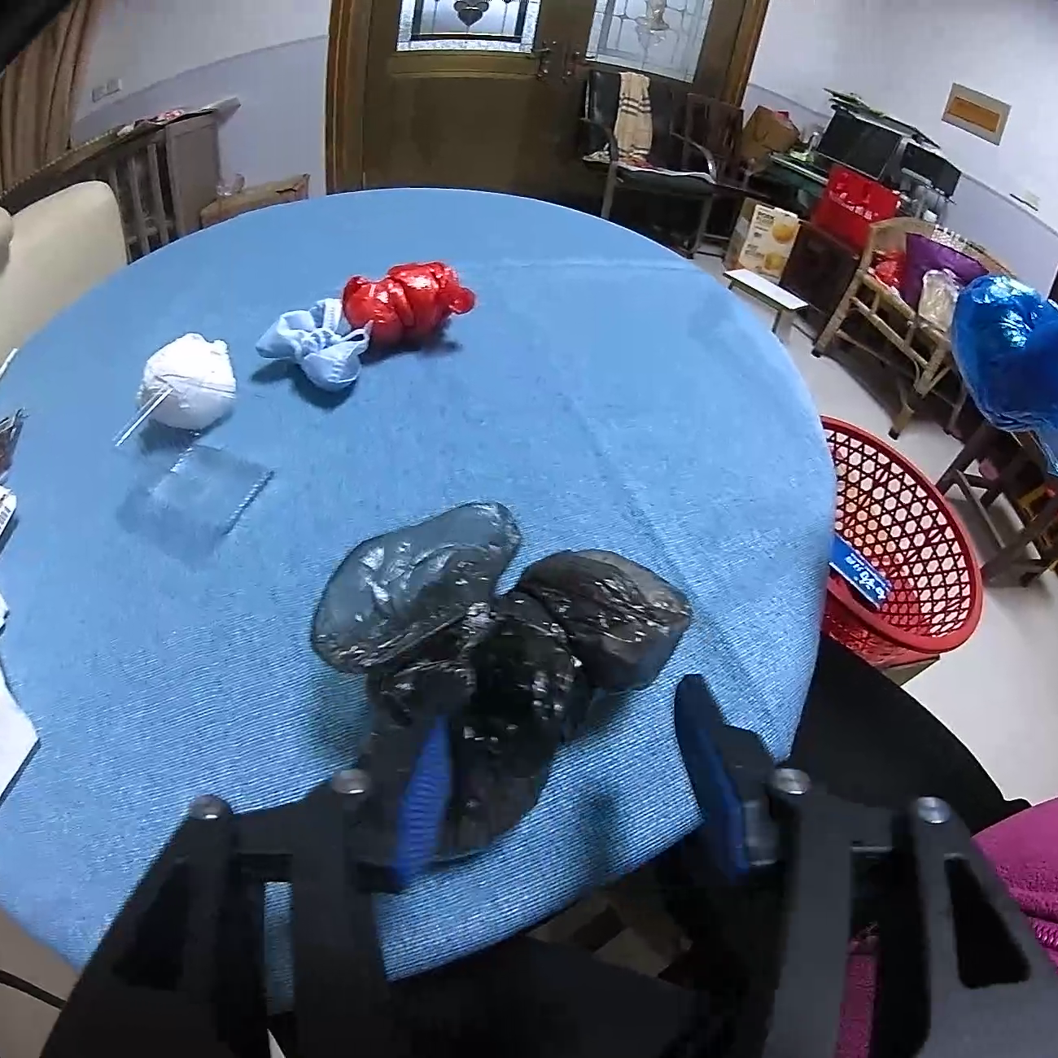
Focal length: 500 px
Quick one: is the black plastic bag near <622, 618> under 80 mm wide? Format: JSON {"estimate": true}
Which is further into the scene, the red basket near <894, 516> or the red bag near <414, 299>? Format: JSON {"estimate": "red basket"}
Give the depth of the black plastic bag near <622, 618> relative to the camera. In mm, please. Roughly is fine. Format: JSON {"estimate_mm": 128}
